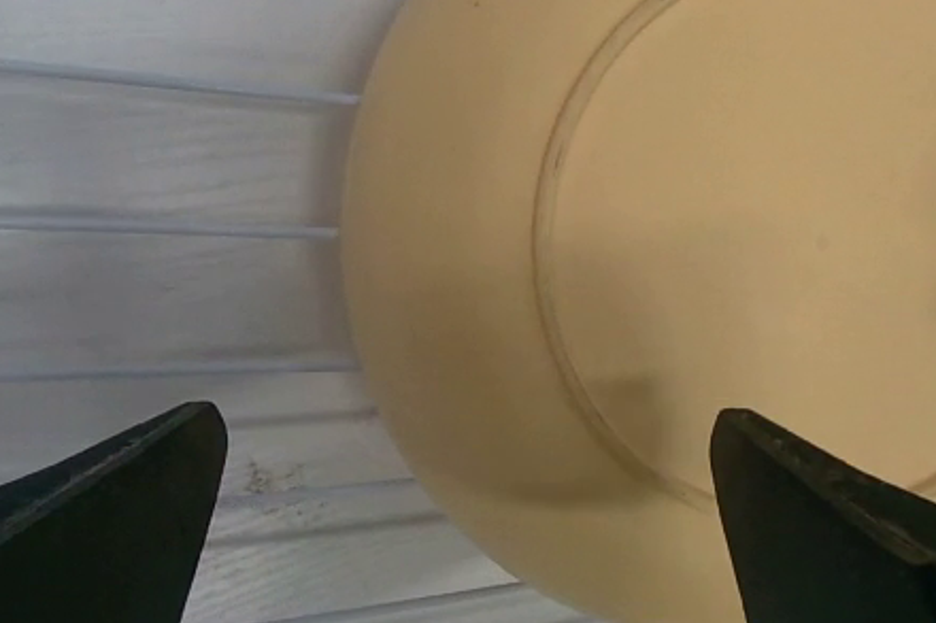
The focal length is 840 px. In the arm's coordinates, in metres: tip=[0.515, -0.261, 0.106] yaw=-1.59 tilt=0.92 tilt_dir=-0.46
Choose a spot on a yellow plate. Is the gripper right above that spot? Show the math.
Yellow plate: at (764, 111)
Going straight down, the gripper lands at: (430, 407)
Offset right in the image ~ 0.055 m
Offset up in the image ~ 0.057 m
Image right, in the arm's axes = (cos(yaw), sin(yaw)) = (cos(-1.59), sin(-1.59)) = (-0.019, -1.000)
Image up, in the arm's axes = (-sin(yaw), cos(yaw)) = (1.000, -0.019)
Move = offset right * image right + offset up * image up = 0.055 * (-0.019, -1.000) + 0.057 * (1.000, -0.019) = (0.056, -0.056) m
Goal = tip + move = (0.515, -0.261) + (0.056, -0.056) = (0.571, -0.317) m
Distance to move = sqrt(0.056**2 + (-0.056)**2) = 0.079 m
Lined up (within 0.02 m)? 0.079 >= 0.02, so no
